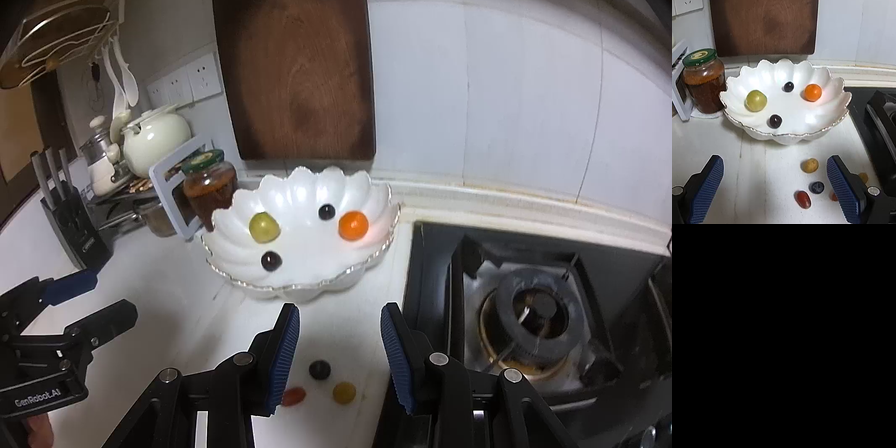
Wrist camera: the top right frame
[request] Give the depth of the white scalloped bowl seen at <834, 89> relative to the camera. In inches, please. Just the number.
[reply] 15.6
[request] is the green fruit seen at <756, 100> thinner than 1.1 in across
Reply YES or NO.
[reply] NO
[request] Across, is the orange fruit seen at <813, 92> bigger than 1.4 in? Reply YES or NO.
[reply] YES
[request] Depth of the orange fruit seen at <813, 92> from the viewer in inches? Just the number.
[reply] 15.7
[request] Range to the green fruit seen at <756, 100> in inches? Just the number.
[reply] 14.6
